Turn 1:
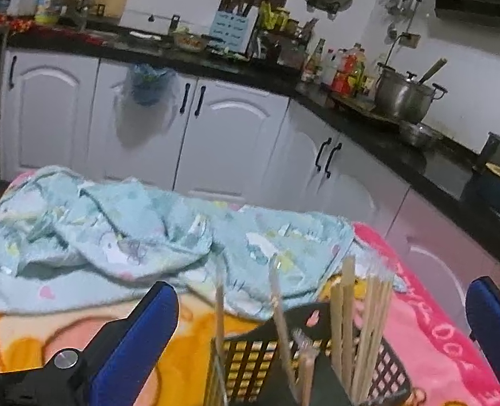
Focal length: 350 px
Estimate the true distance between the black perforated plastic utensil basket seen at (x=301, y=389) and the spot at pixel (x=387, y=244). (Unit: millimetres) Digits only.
614

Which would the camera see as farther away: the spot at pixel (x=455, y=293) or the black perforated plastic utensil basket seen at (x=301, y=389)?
spot at pixel (x=455, y=293)

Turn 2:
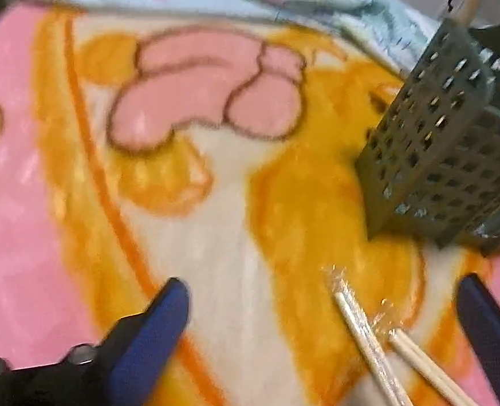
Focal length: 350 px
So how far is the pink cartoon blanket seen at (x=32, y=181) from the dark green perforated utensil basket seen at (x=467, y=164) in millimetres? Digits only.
233

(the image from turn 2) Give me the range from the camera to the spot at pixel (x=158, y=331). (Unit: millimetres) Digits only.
99

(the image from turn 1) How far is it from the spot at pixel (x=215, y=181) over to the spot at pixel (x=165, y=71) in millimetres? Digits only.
552

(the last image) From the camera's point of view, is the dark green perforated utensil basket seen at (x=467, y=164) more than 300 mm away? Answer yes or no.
No.

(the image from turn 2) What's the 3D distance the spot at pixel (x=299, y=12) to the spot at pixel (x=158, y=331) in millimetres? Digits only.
345

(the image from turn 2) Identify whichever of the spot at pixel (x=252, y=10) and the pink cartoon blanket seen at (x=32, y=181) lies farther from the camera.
spot at pixel (x=252, y=10)

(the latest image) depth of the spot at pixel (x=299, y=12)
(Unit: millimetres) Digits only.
335

